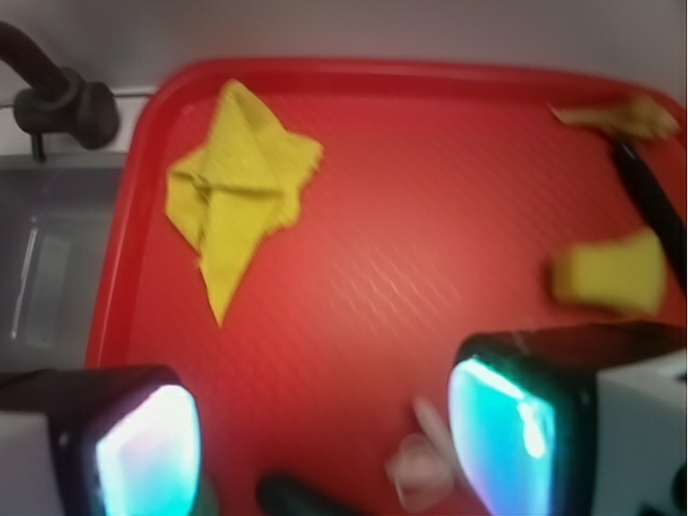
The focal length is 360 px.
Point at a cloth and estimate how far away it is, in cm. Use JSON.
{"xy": [234, 187], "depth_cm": 21.1}
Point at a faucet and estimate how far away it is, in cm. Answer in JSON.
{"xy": [58, 102], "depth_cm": 19.2}
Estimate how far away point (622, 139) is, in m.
0.221
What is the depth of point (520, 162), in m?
0.224
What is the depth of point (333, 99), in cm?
23.6
